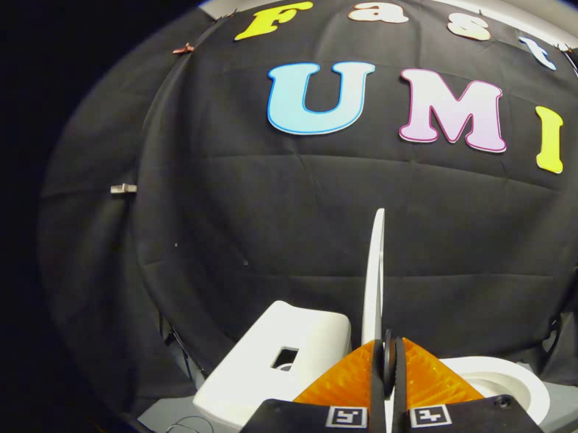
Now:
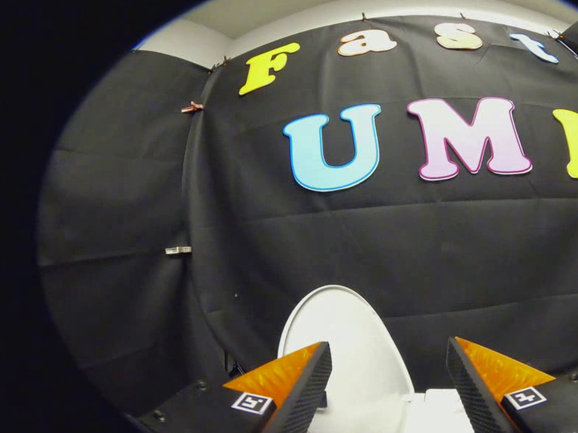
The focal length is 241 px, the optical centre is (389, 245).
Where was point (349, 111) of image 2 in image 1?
[343, 65]
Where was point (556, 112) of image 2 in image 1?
[538, 108]
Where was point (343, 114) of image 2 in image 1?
[335, 66]
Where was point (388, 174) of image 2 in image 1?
[367, 127]
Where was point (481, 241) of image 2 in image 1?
[446, 207]
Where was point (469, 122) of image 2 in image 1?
[457, 98]
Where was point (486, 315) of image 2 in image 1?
[441, 284]
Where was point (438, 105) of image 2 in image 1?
[432, 76]
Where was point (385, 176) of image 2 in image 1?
[364, 129]
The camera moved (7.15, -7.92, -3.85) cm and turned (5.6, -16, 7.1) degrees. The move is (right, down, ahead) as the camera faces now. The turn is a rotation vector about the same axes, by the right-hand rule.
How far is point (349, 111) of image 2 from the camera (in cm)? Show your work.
Same point in image 1: (343, 65)
Lens distortion: too large to triangulate
Depth ≈ 64.3 cm
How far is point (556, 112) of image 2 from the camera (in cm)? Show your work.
Same point in image 1: (538, 108)
Lens distortion: too large to triangulate
Depth ≈ 56.1 cm
